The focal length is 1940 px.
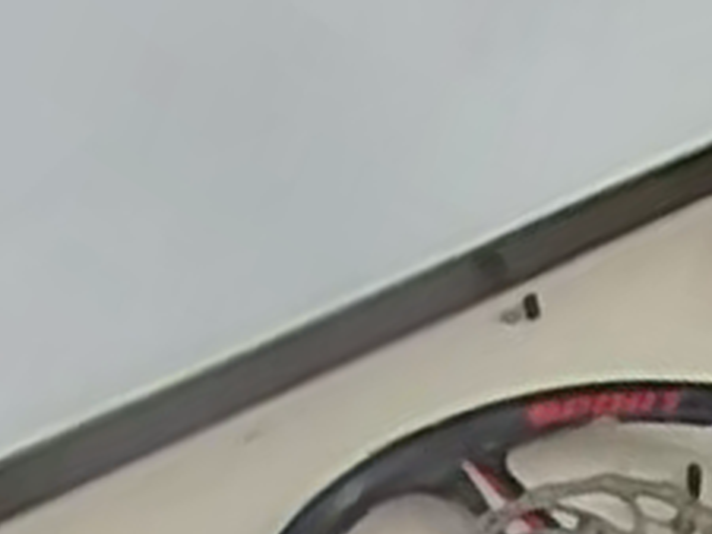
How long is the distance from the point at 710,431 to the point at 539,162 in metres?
0.244

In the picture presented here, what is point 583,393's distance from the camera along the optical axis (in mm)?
1269

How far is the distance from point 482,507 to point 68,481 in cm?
27.0

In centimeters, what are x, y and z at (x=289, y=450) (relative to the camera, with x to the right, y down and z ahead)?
(-4.2, 11.8, 124.0)

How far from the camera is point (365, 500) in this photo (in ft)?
3.948

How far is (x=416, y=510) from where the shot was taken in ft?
3.985

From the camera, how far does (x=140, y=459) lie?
1.260m

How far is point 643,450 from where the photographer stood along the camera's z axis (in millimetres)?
1247

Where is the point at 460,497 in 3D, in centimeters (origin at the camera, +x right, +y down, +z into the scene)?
(6.5, 14.5, 120.8)

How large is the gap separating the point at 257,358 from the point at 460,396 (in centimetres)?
13.9

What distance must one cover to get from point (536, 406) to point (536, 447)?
36 mm

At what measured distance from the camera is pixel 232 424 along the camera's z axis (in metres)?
1.269

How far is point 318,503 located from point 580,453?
0.168 metres

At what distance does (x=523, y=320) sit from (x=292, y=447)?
0.691 feet

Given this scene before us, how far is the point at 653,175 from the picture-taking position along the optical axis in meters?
1.431

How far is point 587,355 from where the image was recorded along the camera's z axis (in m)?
1.338

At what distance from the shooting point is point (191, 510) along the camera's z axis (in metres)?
1.227

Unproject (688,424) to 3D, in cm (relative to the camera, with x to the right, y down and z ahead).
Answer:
(21.3, 10.1, 123.1)
